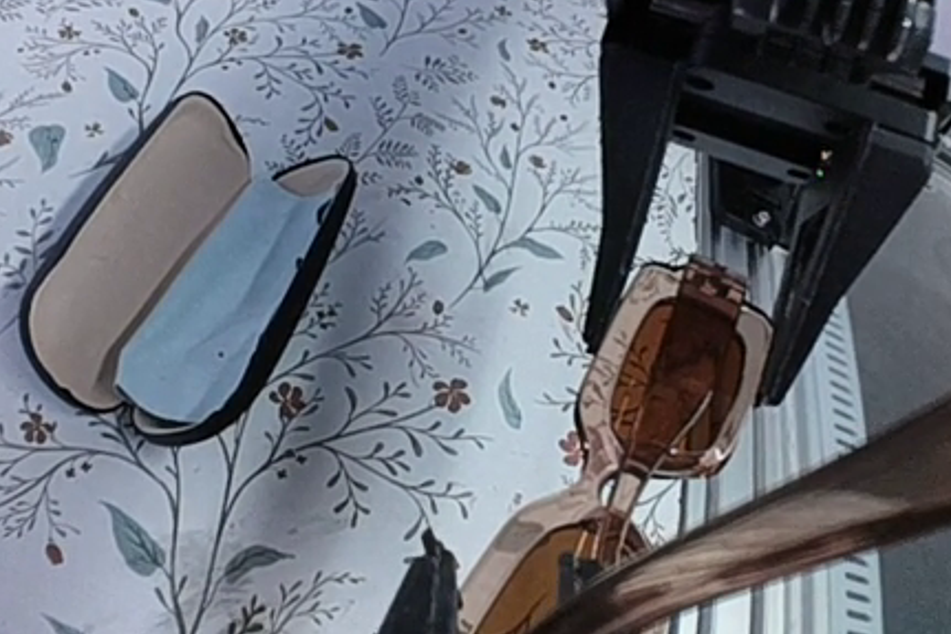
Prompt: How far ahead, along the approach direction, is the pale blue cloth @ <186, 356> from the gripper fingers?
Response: about 6.0 inches

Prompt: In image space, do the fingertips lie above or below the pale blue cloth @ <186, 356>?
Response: below

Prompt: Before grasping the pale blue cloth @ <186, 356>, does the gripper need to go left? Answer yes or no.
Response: yes

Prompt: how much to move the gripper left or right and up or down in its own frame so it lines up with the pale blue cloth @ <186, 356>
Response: left by 4.8 inches; down by 3.0 inches

